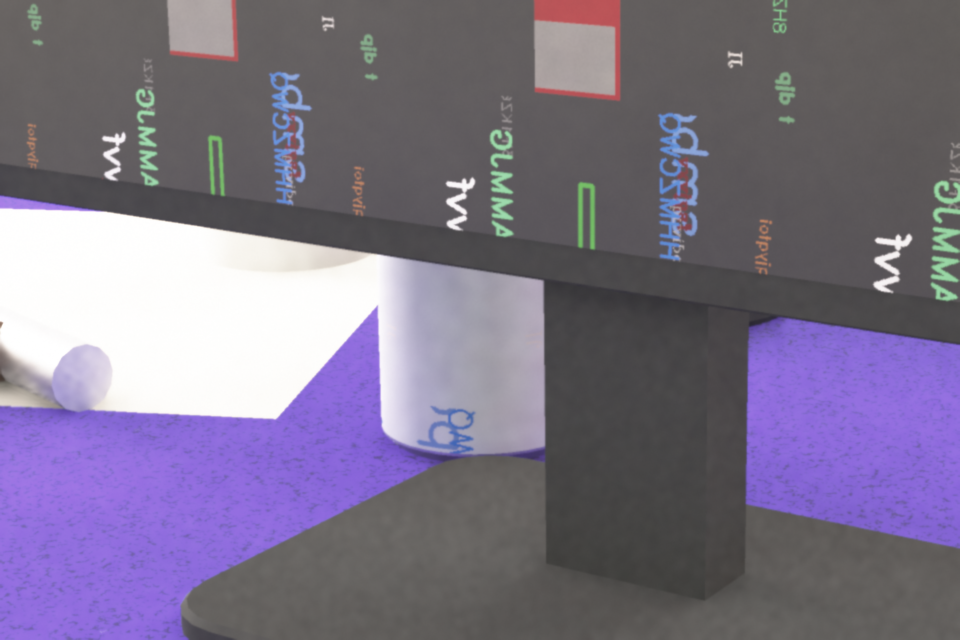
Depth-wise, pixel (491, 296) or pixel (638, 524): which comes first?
Pixel (638, 524)

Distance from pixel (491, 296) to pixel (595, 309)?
13.3cm

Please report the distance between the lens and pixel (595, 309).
66.4cm

